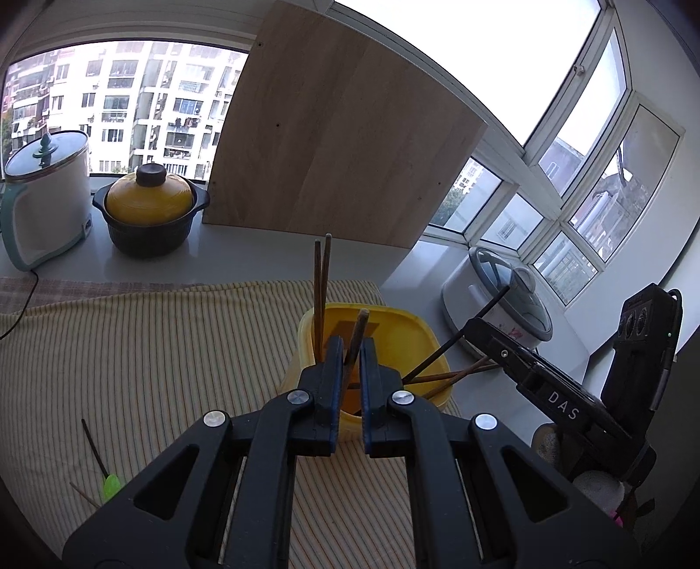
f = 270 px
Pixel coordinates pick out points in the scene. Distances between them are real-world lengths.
Calculate the distance from the spot at <459, 133> to the spot at <262, 173>. Tell me briefly.
Just about 44.4 centimetres.

Of the spot at <317, 79> and the spot at <305, 187>, is the latter farther from the camera? (yes/no)
yes

What distance separates the spot at <459, 133> from the camera? Tell me briefly.
It's roughly 52.8 centimetres from the lens.

Which lies at the greater depth: the spot at <206, 282> or the spot at <228, 436>? Tell me briefly.
That would be the spot at <206, 282>.

